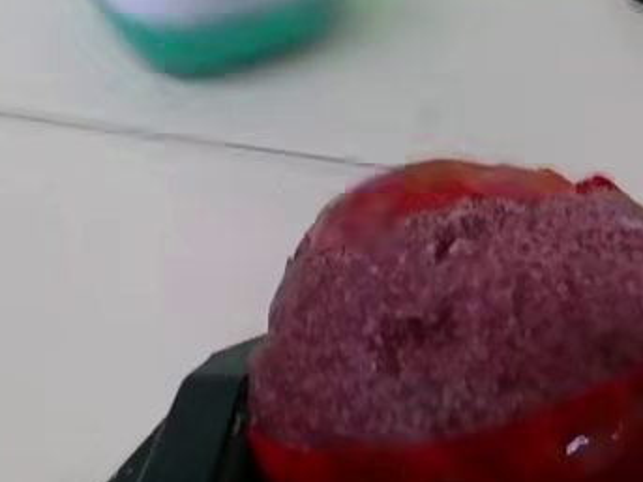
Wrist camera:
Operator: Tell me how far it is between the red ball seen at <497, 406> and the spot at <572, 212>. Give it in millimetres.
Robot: roughly 21 millimetres
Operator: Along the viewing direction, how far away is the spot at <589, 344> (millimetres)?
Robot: roughly 61 millimetres
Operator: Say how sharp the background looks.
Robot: Blurry and out of focus
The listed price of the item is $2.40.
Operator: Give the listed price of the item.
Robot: $2.40
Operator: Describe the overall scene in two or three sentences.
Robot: A rounded, glossy red object with a rough, purplish textured area fills the lower right, next to a dark gripper-like part. Behind it is a pale surface crossed by a thin dark line. A blurry white and green object sits near the top left.
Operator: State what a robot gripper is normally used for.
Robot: Grasping and holding objects
